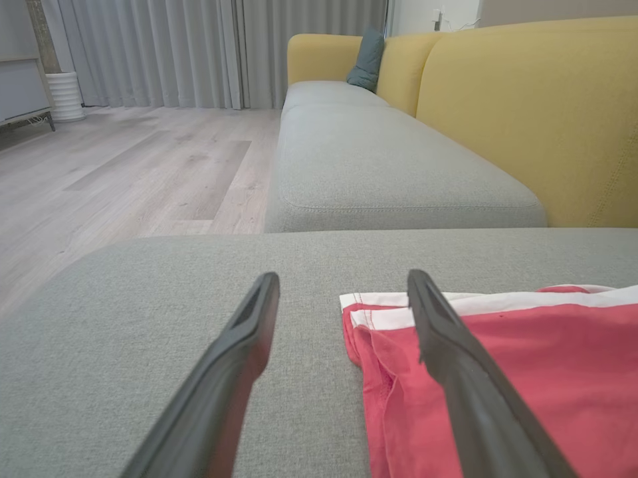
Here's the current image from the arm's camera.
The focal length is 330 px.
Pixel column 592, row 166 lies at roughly 0.6 m from the camera.
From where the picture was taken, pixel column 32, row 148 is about 2.1 m away.
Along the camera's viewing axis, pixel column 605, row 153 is 0.5 m out.
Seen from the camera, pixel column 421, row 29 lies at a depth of 2.3 m.
